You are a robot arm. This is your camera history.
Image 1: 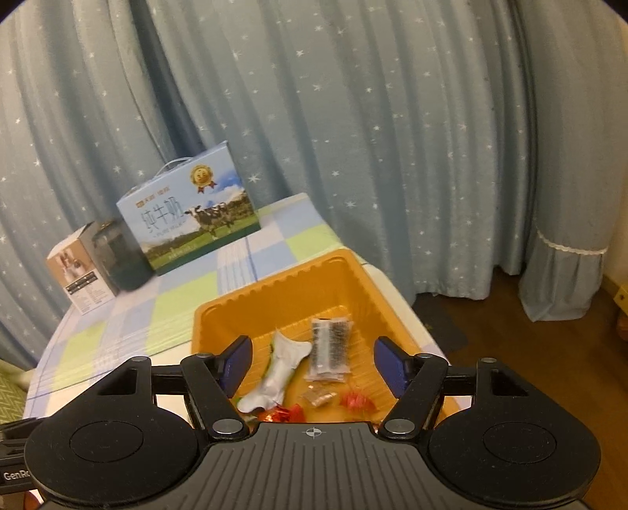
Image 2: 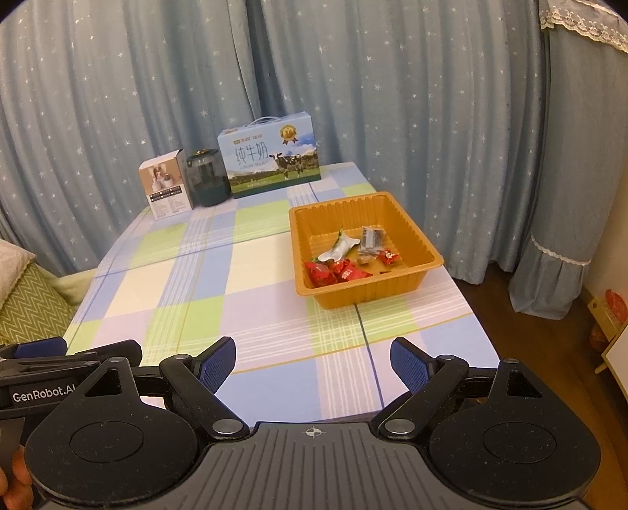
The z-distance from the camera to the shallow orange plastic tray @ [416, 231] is 47.1cm.
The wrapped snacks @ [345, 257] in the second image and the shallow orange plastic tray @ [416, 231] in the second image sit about 14.3cm from each other.
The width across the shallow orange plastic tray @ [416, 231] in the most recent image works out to 21.9cm.
